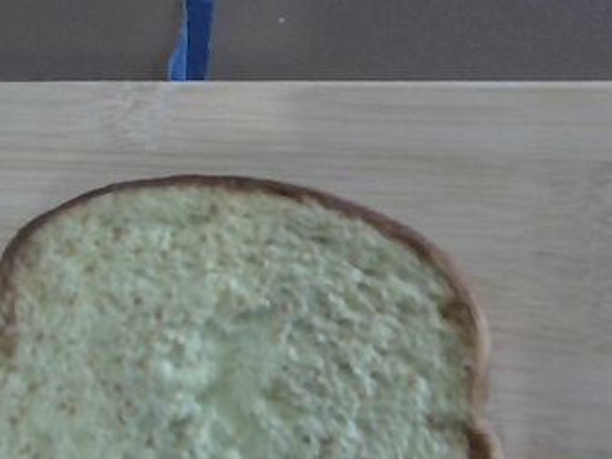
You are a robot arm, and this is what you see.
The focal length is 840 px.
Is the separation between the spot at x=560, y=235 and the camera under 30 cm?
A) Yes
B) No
A
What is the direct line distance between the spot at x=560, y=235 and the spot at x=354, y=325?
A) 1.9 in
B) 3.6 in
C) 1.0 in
A
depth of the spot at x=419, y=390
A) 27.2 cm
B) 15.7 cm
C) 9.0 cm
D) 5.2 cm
B
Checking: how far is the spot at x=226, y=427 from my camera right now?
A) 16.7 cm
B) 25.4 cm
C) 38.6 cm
A
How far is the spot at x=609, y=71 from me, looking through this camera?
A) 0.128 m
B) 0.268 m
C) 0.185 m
C
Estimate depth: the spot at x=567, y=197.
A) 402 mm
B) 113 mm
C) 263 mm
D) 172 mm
D
